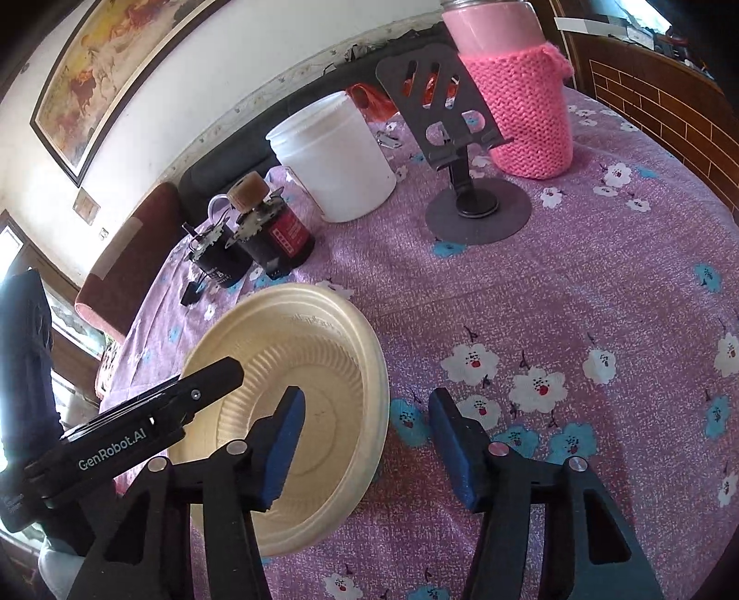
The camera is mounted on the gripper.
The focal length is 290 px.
Of the two, point (544, 260) and point (335, 99), the one nearest the camera is point (544, 260).
Of the two, point (527, 320) and point (278, 313), the one nearest the camera is point (527, 320).
From where the picture was taken, point (378, 330) is about 172 mm away.
Taking depth into account, point (544, 260) and point (527, 320) are 43 mm apart.
The distance between the lens and point (271, 355) is 180 mm.
Point (258, 384) appears at a camera distance of 182 mm.
